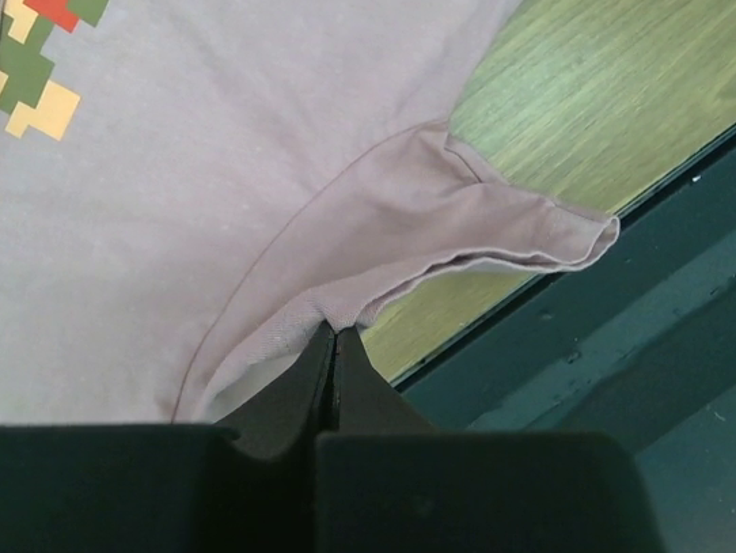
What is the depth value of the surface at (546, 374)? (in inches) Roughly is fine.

Maybe 11 in.

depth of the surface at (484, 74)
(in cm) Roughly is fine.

That's 24 cm.

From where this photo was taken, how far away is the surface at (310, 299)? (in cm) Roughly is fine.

15 cm or so.

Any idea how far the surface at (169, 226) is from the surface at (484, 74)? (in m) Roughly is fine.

Estimated: 0.16 m.

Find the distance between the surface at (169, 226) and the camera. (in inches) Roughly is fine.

Its depth is about 9 in.

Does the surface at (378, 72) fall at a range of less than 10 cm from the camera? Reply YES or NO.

NO

